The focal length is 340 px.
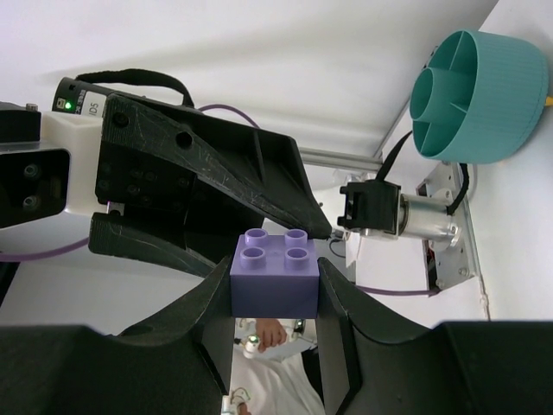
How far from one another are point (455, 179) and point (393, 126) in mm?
350

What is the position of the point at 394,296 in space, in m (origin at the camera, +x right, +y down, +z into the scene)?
(0.222, 0.170, 0.675)

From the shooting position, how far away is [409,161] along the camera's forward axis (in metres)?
0.686

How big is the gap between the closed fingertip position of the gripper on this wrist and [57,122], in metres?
0.142

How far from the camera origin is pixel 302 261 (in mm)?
119

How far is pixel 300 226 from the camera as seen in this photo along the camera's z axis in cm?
14.9

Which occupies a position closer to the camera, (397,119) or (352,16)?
(352,16)

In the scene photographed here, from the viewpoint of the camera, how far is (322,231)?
15.1 cm

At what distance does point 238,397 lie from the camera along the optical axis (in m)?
1.025

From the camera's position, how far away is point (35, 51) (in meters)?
0.752

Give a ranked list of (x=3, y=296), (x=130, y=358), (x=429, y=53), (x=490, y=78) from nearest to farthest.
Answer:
(x=130, y=358) → (x=490, y=78) → (x=429, y=53) → (x=3, y=296)

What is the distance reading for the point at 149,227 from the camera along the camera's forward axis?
0.187m

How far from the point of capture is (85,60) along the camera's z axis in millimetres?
761

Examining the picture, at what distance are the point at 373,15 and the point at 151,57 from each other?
468 millimetres

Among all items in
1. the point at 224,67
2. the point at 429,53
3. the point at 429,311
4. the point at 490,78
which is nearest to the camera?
the point at 490,78

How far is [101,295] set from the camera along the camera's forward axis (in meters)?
2.282

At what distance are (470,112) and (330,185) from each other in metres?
0.672

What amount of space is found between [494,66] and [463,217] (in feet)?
0.700

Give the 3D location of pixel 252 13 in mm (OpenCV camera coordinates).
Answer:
(-56, -368, 625)

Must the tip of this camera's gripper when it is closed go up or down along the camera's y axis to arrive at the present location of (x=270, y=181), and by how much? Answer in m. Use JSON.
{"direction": "up", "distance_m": 0.037}

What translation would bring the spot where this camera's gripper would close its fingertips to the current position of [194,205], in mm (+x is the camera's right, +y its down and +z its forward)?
(-50, -25, 57)

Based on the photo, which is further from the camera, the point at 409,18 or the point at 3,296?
the point at 3,296

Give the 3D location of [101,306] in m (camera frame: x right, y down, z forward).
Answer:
(-1.210, 0.632, 2.251)

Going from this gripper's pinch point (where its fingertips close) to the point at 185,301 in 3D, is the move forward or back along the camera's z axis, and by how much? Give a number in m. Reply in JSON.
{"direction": "back", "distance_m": 0.056}

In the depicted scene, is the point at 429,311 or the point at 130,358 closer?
the point at 130,358

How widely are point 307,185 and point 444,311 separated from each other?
0.428 m

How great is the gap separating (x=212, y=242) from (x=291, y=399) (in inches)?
40.10
